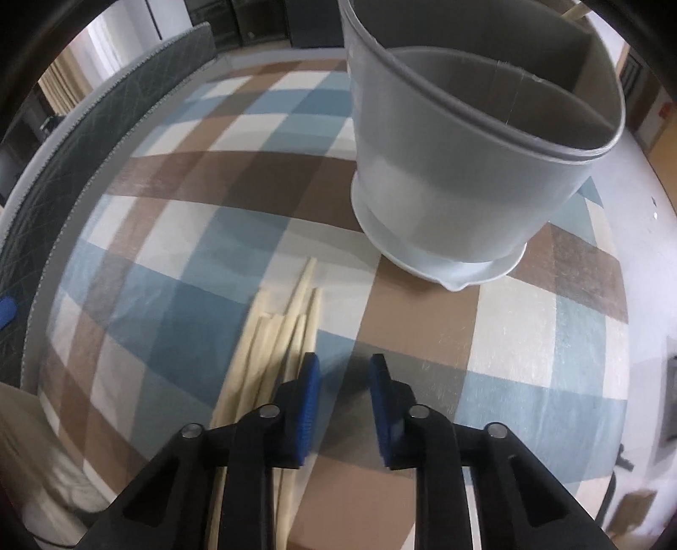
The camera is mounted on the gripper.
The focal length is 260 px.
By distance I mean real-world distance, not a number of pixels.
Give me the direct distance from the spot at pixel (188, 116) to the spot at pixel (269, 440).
A string stretched from the spot at pixel (188, 116) to the spot at pixel (269, 440) would measure 38.4 centimeters.
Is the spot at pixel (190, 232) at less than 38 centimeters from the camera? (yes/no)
Yes.
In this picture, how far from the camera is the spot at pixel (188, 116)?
In this image, the depth of the spot at pixel (188, 116) is roughly 24.4 centimeters.
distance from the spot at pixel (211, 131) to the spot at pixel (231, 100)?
The real-world distance between the spot at pixel (211, 131) and the spot at pixel (231, 100) is approximately 7.4 centimeters.
